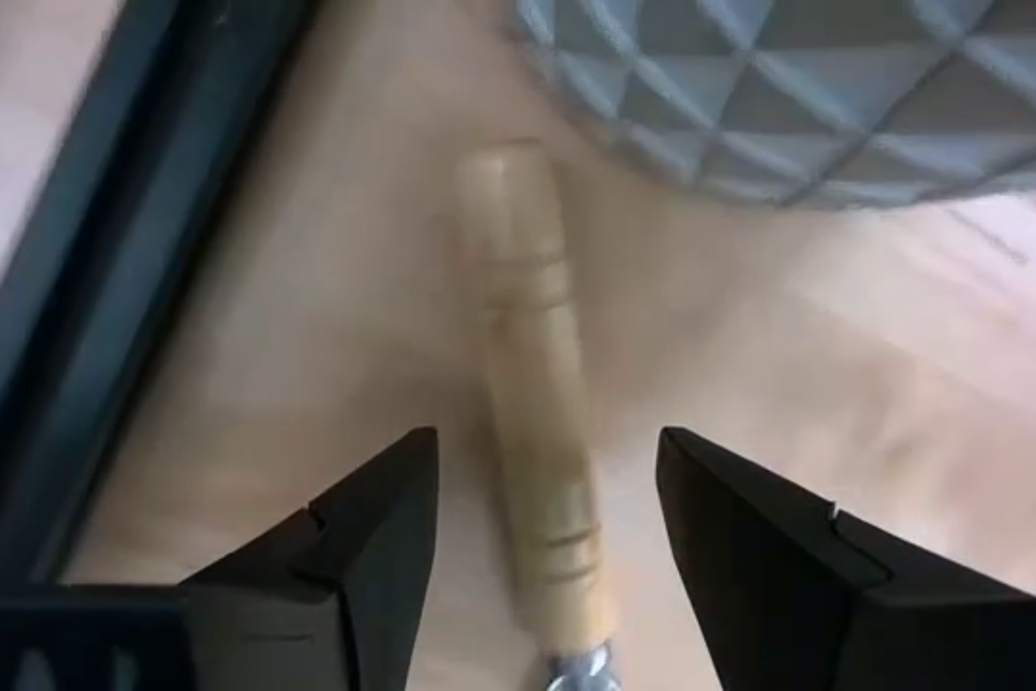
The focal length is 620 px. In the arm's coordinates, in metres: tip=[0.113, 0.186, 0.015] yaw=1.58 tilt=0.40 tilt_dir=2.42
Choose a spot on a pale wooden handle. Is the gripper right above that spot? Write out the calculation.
Pale wooden handle: at (534, 442)
Where the gripper would land: (514, 440)
Offset right in the image ≈ 0.004 m
Offset up in the image ≈ 0.000 m
Image right, in the arm's axes = (cos(yaw), sin(yaw)) = (cos(1.58), sin(1.58)) = (-0.009, 1.000)
Image up, in the arm's axes = (-sin(yaw), cos(yaw)) = (-1.000, -0.009)
Move = offset right × image right + offset up × image up = 0.004 × (-0.009, 1.000) + 0.000 × (-1.000, -0.009) = (0.000, 0.004) m
Goal = tip + move = (0.113, 0.186) + (0.000, 0.004) = (0.113, 0.190) m
Length of the move = √(0.000² + 0.004²) = 0.004 m
Lined up (within 0.02 m)? 0.004 < 0.02, so yes
